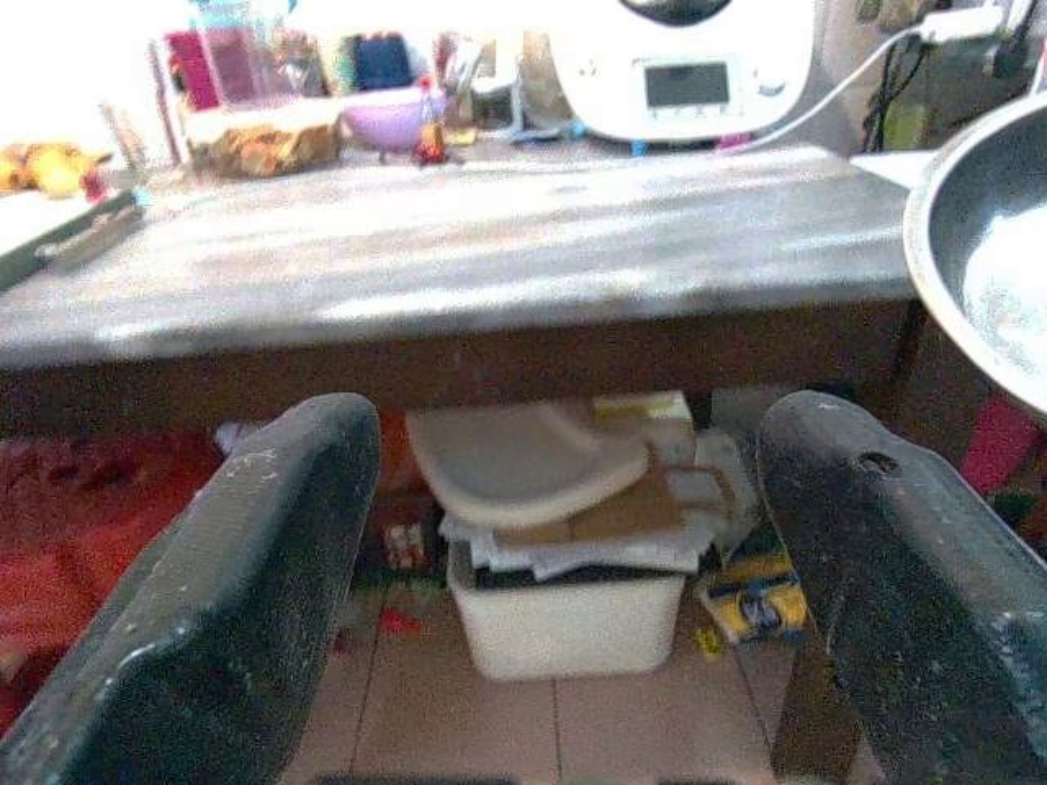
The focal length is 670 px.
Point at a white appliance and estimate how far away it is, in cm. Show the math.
Pixel: (717, 69)
Edges: (557, 70), (808, 70)
Span in pixels = 808 − 557 = 251 px
True span ≈ 26.9 cm
Distance from the camera = focal length × true span / span in pixels = 670 × 26.9 / 251 = 71.8 cm
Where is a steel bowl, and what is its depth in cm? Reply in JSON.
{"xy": [975, 213], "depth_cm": 19.3}
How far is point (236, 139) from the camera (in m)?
0.721
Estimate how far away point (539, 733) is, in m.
0.898
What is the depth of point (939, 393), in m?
0.458
